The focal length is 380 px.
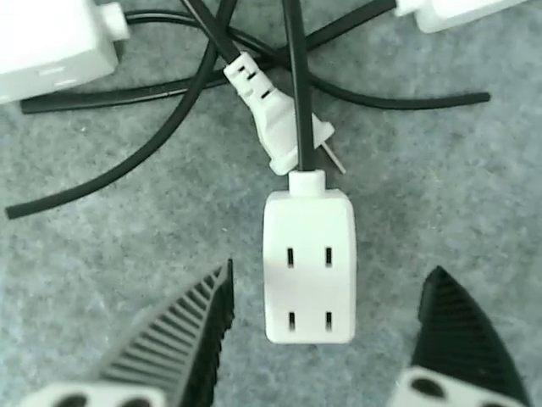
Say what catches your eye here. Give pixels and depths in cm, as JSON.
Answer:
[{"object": "grey bench", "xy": [474, 194], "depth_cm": 14.1}, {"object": "white outlet socket", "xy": [309, 263], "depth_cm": 12.1}, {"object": "loose white two-prong plug", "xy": [273, 127], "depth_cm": 12.5}]

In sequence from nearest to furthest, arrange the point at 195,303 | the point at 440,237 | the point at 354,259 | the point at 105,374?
the point at 105,374
the point at 195,303
the point at 354,259
the point at 440,237

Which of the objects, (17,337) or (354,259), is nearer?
(354,259)

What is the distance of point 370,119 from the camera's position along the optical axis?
0.138 m

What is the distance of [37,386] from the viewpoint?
0.147m

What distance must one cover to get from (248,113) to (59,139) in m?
0.068

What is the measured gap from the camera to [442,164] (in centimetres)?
14.0

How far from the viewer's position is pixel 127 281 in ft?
0.471

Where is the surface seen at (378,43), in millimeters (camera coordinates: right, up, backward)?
(38, 56, -135)

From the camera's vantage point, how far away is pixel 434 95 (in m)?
0.137

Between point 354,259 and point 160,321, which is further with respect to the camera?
point 354,259

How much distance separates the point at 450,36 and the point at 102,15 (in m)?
0.116

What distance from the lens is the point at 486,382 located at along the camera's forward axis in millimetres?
74

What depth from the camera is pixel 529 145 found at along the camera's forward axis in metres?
0.139

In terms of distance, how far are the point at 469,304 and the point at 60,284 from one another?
13.7 cm

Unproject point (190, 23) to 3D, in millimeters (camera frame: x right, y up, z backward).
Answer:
(-28, 63, -133)

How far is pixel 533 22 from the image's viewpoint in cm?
13.5

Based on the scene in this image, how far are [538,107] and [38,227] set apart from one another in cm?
18.7
